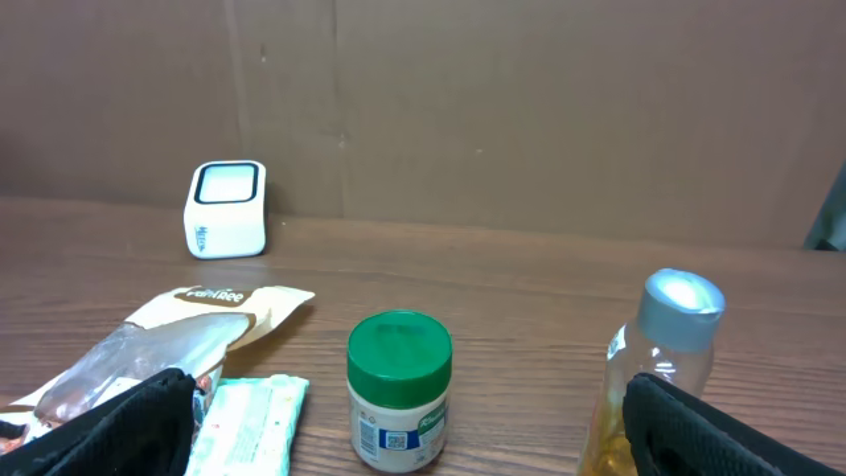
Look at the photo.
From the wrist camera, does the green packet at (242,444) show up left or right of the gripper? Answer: left
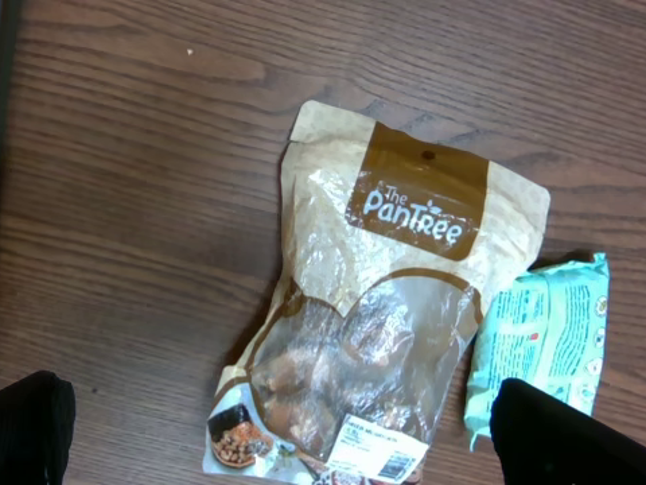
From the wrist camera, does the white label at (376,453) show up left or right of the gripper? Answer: right
